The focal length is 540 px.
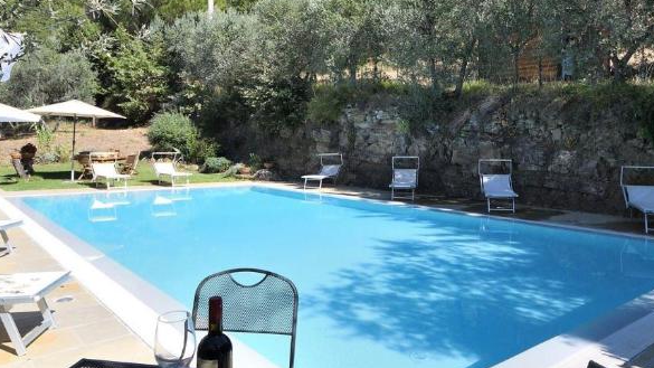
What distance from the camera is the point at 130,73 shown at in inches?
808

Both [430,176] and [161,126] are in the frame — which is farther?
[161,126]

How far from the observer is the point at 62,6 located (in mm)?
3360

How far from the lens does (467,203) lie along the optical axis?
34.9 ft

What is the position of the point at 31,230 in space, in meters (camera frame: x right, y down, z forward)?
(-3.92, 0.60, 7.38)

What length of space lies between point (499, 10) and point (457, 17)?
92 centimetres

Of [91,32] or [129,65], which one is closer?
[91,32]

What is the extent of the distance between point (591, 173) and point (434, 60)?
4.21 metres

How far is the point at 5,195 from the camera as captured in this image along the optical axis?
1108 centimetres

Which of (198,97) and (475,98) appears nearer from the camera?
(475,98)

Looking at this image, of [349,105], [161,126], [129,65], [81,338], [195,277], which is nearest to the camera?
[81,338]

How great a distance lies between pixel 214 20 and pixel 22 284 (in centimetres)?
1593

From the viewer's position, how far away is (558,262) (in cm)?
687

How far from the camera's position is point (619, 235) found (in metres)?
7.53

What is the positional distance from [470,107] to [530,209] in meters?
2.74

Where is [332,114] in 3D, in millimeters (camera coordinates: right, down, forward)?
(167, -1818, 13740)

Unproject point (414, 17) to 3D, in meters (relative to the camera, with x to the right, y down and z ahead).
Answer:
(2.00, -3.80, 11.81)

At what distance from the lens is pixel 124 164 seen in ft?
46.2

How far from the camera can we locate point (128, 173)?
14.2m

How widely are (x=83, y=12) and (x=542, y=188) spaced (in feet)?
29.6

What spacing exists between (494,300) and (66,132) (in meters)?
17.8

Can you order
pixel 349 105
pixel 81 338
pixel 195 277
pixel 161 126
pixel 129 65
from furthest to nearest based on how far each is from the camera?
pixel 129 65, pixel 161 126, pixel 349 105, pixel 195 277, pixel 81 338

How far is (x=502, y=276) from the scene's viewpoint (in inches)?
251
